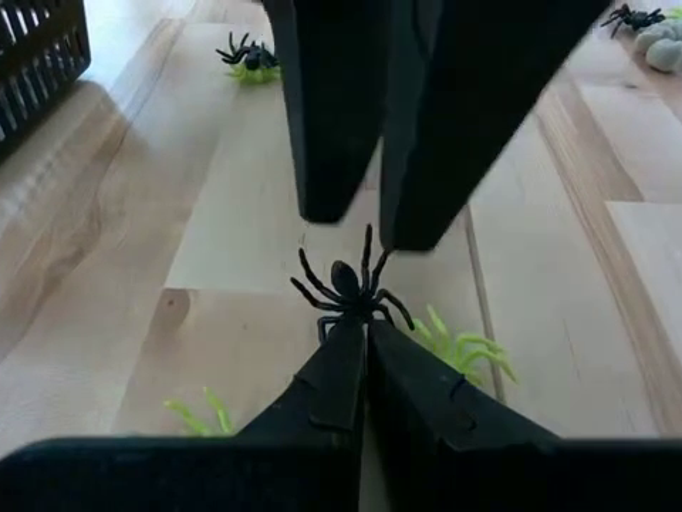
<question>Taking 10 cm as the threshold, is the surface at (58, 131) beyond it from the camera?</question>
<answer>yes</answer>
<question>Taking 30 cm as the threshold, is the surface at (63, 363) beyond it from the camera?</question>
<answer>no</answer>
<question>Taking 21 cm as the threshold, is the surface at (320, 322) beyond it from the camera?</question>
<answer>no</answer>
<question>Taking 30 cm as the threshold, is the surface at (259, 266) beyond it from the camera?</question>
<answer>no</answer>
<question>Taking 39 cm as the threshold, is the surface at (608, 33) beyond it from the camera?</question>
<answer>no</answer>
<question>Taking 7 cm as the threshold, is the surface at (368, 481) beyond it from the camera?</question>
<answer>yes</answer>
